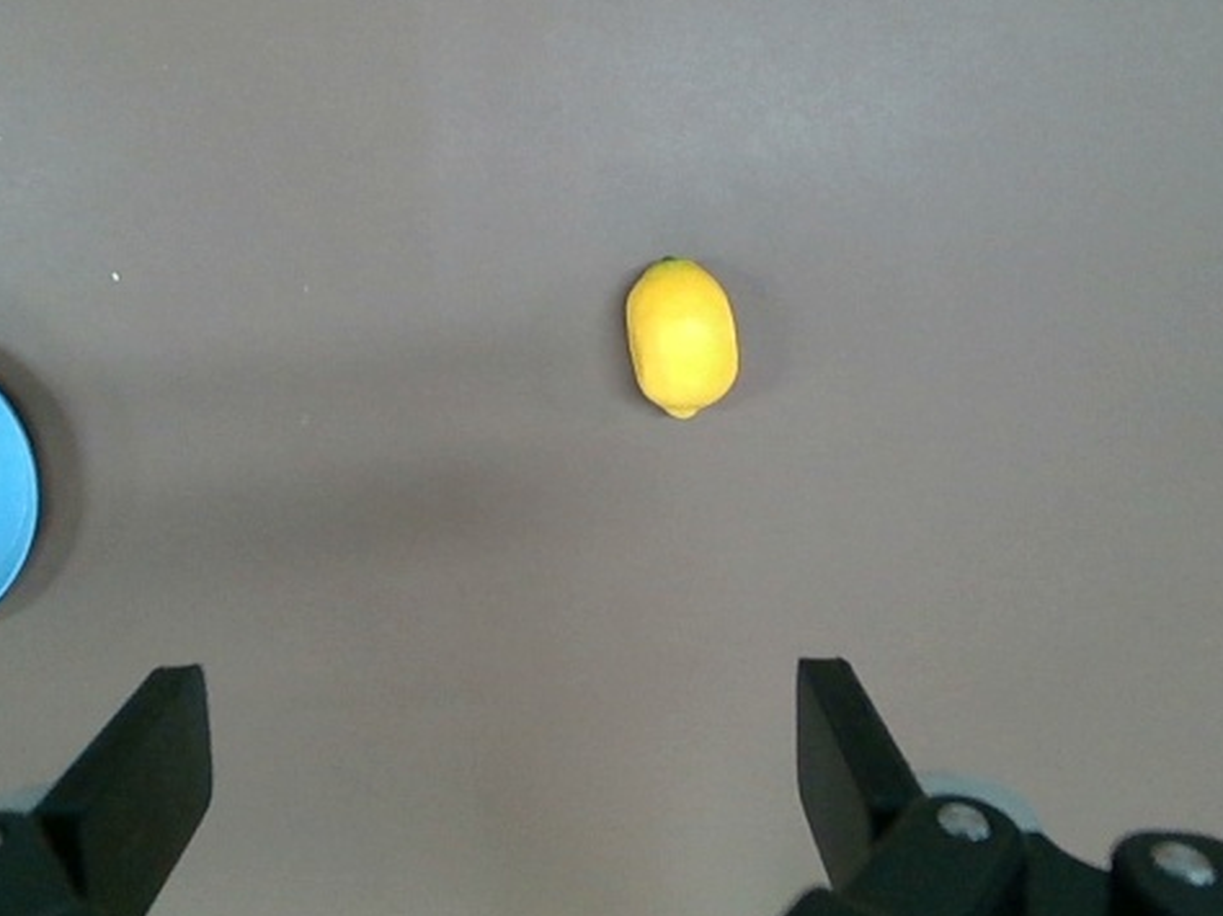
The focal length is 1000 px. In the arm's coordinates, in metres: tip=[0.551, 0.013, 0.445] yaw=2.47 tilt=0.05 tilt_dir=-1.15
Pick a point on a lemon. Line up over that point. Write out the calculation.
Lemon: pixel (679, 318)
Where the gripper would land: (576, 344)
Error right in the image ≈ 0.059 m
Error up in the image ≈ 0.021 m
Image right, in the arm's axes = (cos(yaw), sin(yaw)) = (cos(2.47), sin(2.47)) = (-0.783, 0.622)
Image up, in the arm's axes = (-sin(yaw), cos(yaw)) = (-0.622, -0.783)
Move = error right × image right + error up × image up = 0.059 × (-0.783, 0.622) + 0.021 × (-0.622, -0.783) = (-0.059, 0.020) m
New position = tip + move = (0.551, 0.013) + (-0.059, 0.020) = (0.492, 0.033) m
Distance to move = √((-0.059)² + 0.020²) = 0.062 m
Already lined up (within 0.02 m)? 0.062 ≥ 0.02, so no
